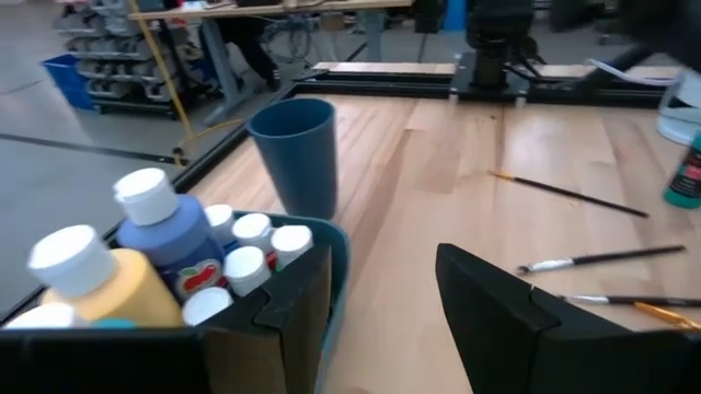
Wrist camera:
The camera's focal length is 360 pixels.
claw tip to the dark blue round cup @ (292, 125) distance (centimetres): 29.9
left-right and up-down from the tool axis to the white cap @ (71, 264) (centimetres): left by 13.4, then down by 2.4
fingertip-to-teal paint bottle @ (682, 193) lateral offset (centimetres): right by 32.3
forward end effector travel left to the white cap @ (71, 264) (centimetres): 3.8
